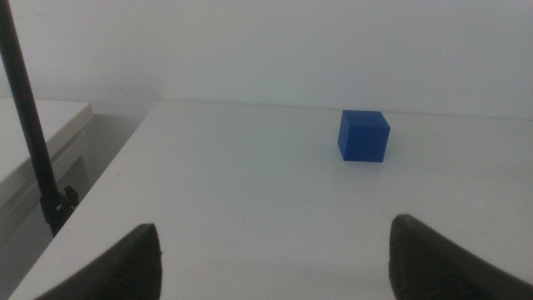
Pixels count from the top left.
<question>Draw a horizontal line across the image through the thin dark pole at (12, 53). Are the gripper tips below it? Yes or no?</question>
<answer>Yes.</answer>
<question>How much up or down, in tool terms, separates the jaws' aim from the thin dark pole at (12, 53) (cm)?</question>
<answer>2.0 centimeters up in the tool frame.</answer>
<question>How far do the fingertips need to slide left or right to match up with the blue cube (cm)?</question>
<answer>Something like 11.7 centimeters to the right.</answer>
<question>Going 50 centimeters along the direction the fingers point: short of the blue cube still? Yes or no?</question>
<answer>no</answer>
